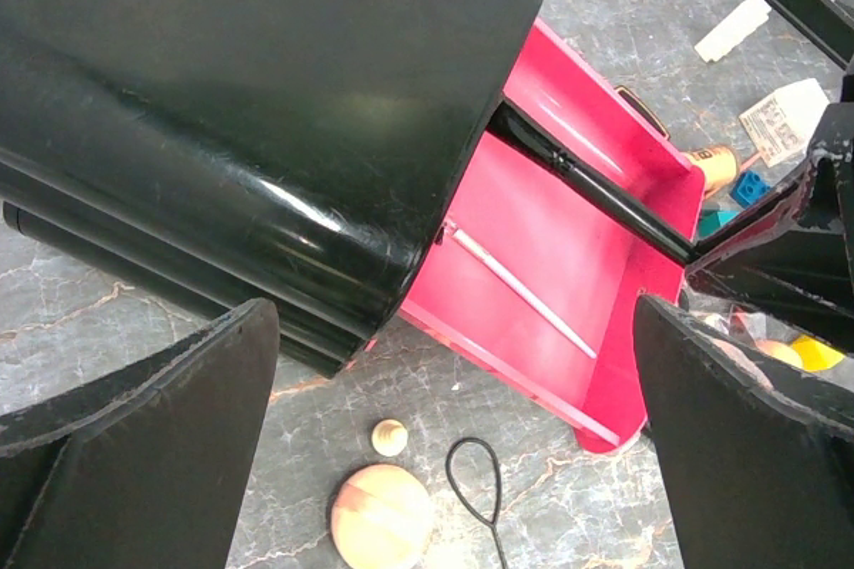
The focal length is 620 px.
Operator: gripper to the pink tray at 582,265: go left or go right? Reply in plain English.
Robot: The lateral correction needed for the pink tray at 582,265 is to the right.
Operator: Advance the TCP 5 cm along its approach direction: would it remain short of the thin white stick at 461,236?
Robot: Yes.
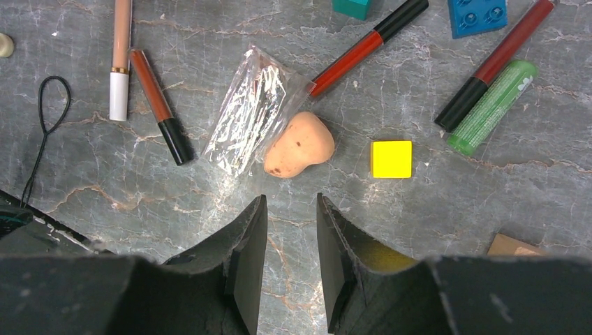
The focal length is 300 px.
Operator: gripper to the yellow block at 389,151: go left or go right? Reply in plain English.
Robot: The lateral correction needed for the yellow block at 389,151 is to the right.
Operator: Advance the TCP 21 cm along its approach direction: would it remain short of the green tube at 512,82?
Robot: No.
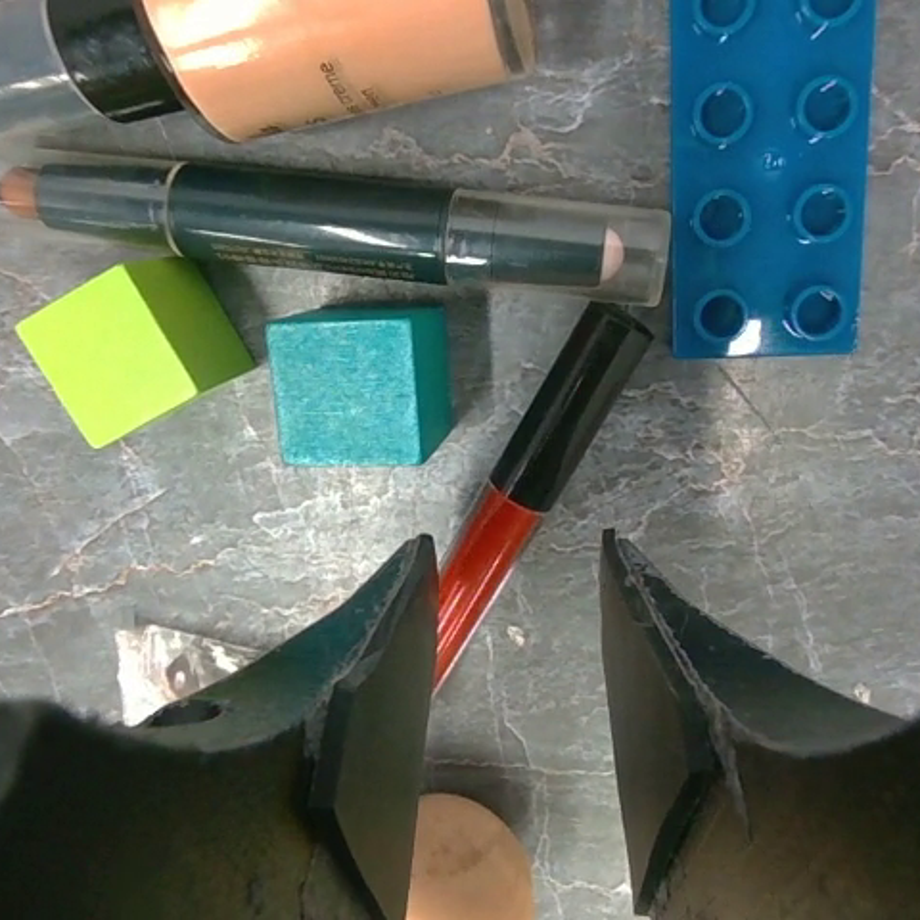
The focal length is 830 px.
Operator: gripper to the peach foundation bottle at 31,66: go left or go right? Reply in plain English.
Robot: The lateral correction needed for the peach foundation bottle at 31,66 is to the left.
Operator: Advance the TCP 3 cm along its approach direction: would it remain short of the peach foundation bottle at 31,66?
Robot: Yes.
